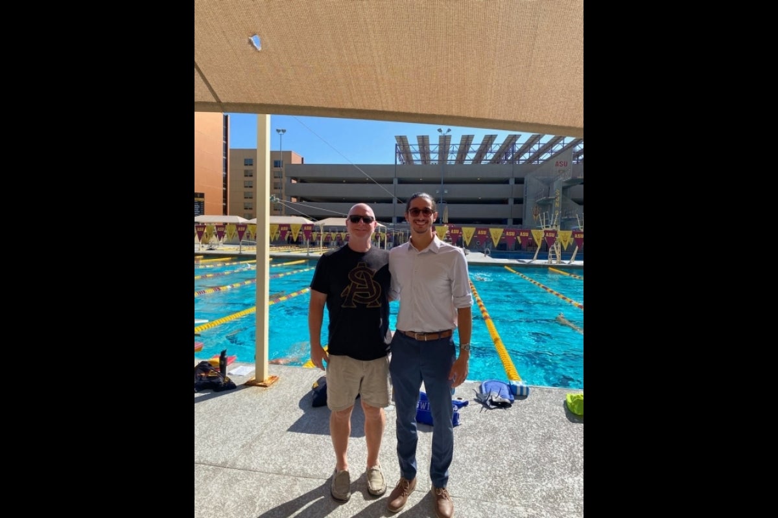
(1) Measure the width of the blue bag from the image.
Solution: I'd say 0.48 m.
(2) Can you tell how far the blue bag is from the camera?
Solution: About 4.10 m from the camera.
